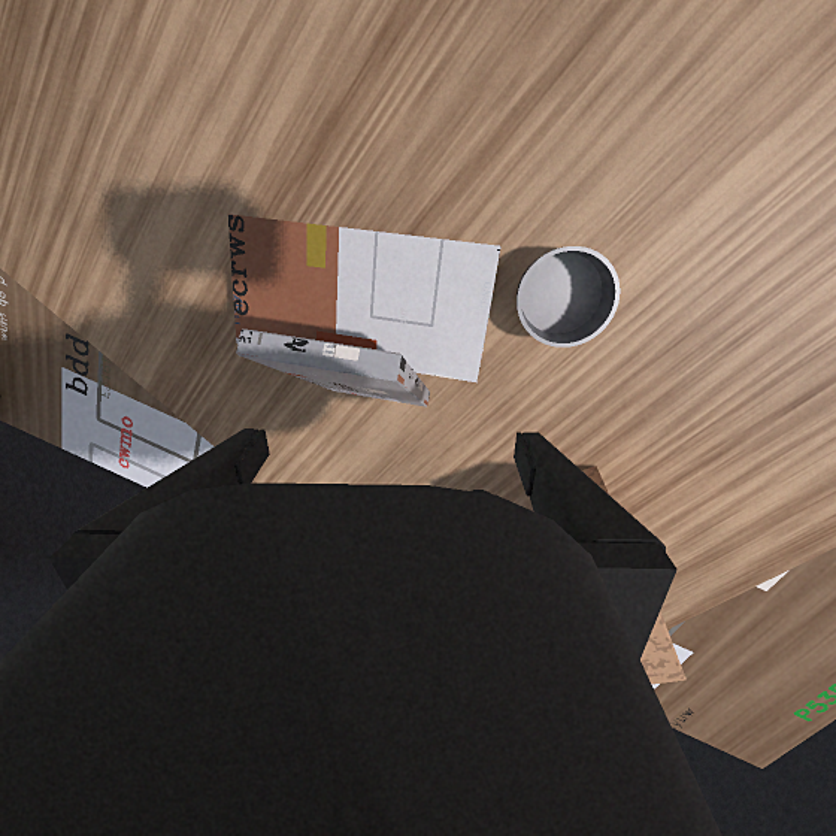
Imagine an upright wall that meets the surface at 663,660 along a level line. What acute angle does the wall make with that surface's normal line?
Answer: 0°
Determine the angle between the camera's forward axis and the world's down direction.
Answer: 24°
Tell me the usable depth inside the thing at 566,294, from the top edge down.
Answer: 1.9cm
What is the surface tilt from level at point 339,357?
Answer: 25°
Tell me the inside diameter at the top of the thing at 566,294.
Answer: 3.3cm
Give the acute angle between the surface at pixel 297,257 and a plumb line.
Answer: 90°
